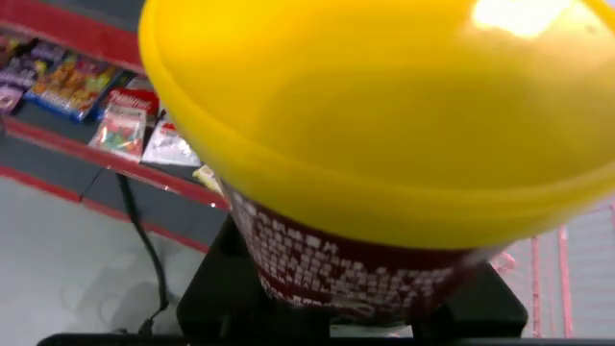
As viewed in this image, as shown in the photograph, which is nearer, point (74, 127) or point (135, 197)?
point (74, 127)

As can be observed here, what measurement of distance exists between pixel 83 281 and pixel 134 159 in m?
0.623

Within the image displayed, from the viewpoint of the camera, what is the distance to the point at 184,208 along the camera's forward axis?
1.092 m

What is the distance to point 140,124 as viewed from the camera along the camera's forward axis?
28.68 inches

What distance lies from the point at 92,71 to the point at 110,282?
0.689 m

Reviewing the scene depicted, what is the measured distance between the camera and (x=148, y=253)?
110.6cm

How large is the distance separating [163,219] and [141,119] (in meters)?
0.453

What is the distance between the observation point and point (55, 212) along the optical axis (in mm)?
1134

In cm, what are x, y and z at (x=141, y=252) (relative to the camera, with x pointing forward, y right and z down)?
(110.5, -57.4, 27.5)

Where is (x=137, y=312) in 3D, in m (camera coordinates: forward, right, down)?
(1.031, -0.548, 0.455)

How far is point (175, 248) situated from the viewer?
112.0 cm

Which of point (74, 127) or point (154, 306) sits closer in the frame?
point (74, 127)

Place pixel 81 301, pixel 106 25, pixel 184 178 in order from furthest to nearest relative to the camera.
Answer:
pixel 81 301 → pixel 184 178 → pixel 106 25

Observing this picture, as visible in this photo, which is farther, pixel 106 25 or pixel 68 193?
pixel 68 193

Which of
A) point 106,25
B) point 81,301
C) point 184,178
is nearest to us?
point 106,25

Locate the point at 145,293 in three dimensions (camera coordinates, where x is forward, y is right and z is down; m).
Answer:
(1.058, -0.537, 0.403)

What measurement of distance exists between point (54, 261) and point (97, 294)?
0.194 metres

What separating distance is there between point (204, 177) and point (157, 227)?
1.596ft

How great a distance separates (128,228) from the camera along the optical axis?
44.53 inches

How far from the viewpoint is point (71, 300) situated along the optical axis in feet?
3.376

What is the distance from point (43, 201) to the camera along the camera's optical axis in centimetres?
114.8

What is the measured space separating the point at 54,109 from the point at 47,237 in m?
0.602

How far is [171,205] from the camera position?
1092 millimetres
